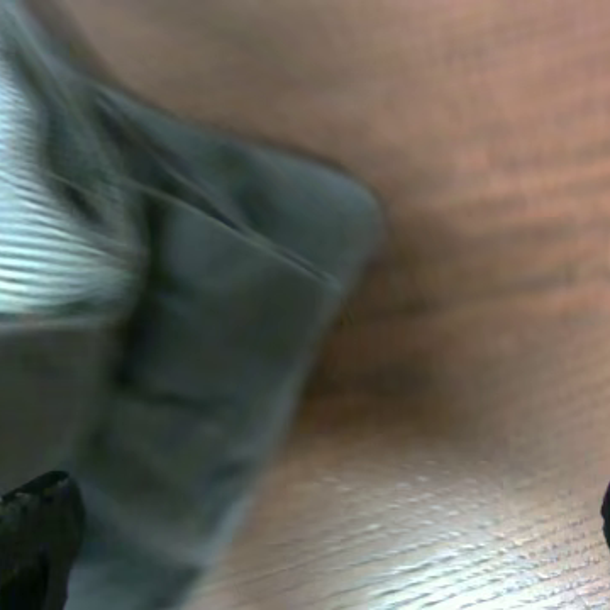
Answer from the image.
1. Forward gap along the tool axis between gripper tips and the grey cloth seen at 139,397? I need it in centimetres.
6.4cm
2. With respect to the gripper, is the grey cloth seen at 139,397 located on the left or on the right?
left
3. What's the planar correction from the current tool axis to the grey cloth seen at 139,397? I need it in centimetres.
6.0cm to the left, 2.4cm down
